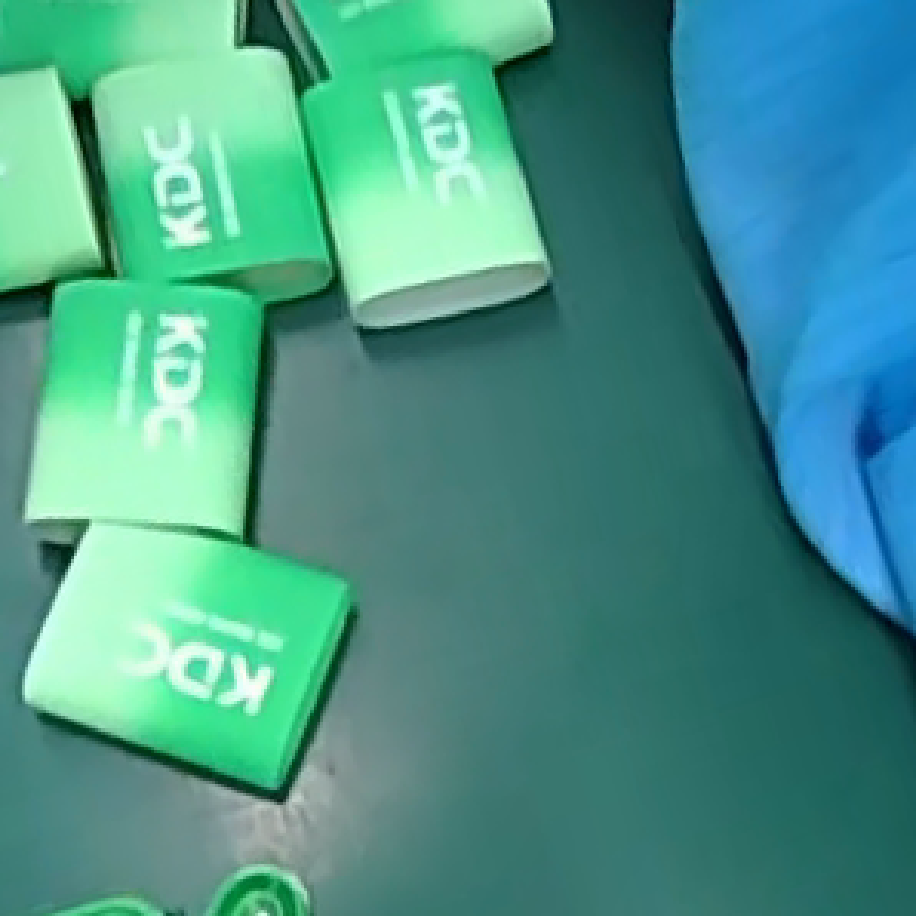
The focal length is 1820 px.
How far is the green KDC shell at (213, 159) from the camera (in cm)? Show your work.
Edges: (261, 47), (262, 301)
True size ≈ 4.3 cm
Size in pixels = √((262 − 261)² + (301 − 47)²) = 254 px
Distance from the camera = focal length × true size ÷ size in pixels = 1820 × 4.3 ÷ 254 = 30.8 cm
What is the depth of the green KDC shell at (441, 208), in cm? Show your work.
Edges: (391, 63), (456, 318)
True size ≈ 4.6 cm
Size in pixels = √((456 − 391)² + (318 − 63)²) = 263 px
Distance from the camera = focal length × true size ÷ size in pixels = 1820 × 4.6 ÷ 263 = 31.8 cm
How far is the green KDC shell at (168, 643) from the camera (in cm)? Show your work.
Edges: (52, 600), (323, 697)
True size ≈ 4.5 cm
Size in pixels = √((323 − 52)² + (697 − 600)²) = 288 px
Distance from the camera = focal length × true size ÷ size in pixels = 1820 × 4.5 ÷ 288 = 28.4 cm
